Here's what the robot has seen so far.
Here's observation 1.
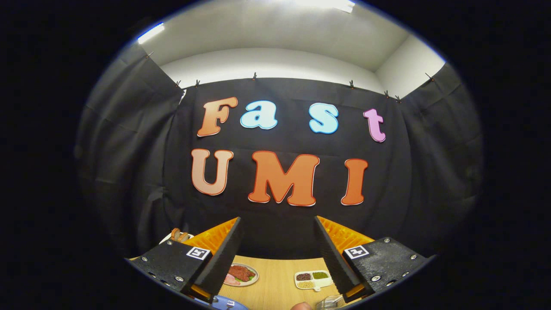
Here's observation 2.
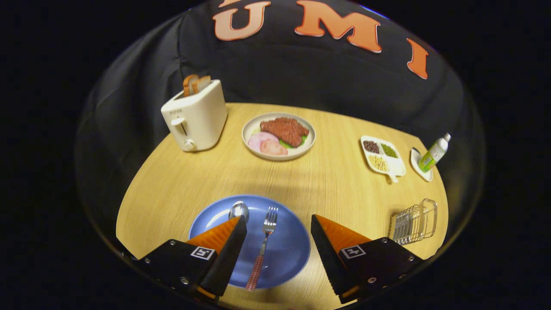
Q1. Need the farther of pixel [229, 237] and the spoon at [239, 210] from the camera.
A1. spoon at [239, 210]

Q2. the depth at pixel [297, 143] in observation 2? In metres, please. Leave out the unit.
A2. 0.376

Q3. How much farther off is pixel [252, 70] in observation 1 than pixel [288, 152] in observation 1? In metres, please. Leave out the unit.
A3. 0.400

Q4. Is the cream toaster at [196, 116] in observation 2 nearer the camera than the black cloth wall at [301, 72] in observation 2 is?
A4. yes

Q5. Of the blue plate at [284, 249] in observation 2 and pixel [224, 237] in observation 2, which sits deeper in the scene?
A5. blue plate at [284, 249] in observation 2

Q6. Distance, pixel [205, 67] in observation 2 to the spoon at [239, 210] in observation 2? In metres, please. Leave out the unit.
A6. 0.747

